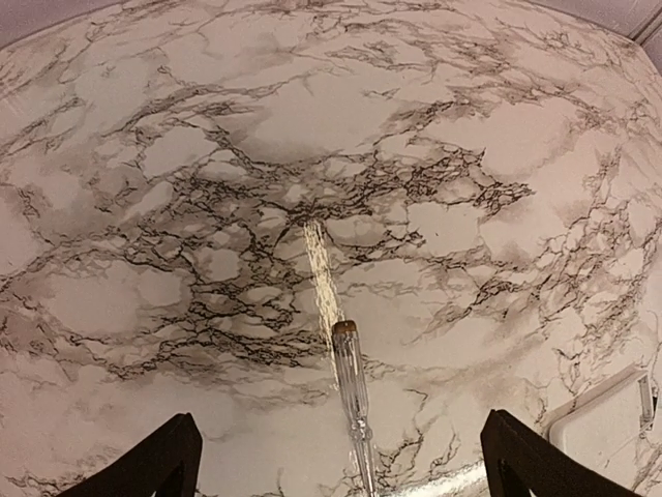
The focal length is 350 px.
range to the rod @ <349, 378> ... 8 in.
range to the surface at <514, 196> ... 10 in.
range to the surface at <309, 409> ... 8 in.
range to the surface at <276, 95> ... 10 in.
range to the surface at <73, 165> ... 9 in.
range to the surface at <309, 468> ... 7 in.
